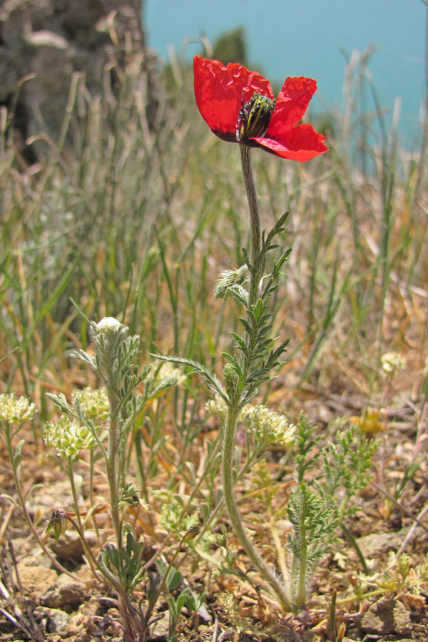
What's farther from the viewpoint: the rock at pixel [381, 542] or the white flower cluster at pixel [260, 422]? the rock
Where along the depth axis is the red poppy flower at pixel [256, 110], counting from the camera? roughly 26.9 centimetres
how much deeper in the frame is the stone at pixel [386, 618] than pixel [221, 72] roughly 5.3 centimetres
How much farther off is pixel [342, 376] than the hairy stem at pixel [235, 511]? roughly 19.7 centimetres
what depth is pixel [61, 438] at roughly 30.0 centimetres
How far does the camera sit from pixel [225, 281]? roughly 28.4 centimetres
